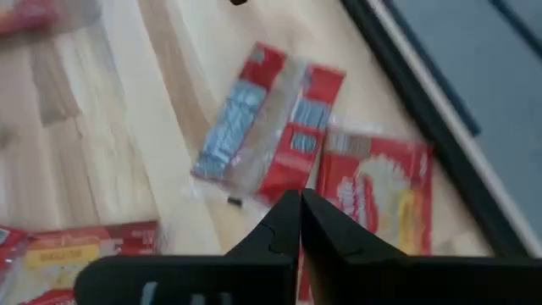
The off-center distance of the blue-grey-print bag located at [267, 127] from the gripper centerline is 1.6 cm to the left.
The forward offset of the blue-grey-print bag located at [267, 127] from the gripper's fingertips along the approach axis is 18.1 cm.
